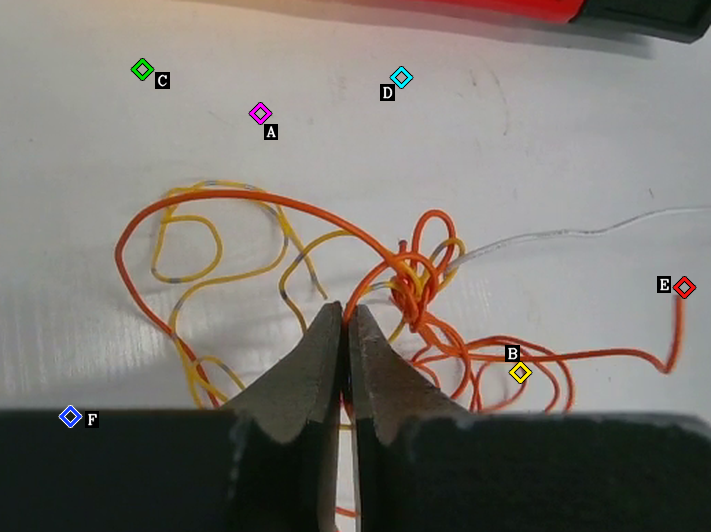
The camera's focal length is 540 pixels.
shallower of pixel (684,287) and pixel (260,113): Pixel (260,113)
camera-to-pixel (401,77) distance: 24.5 cm
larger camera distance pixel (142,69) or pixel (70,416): Pixel (142,69)
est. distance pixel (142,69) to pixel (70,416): 18.5 cm
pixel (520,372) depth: 24.6 cm
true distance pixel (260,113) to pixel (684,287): 27.0 cm
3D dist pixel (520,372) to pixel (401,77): 14.7 cm
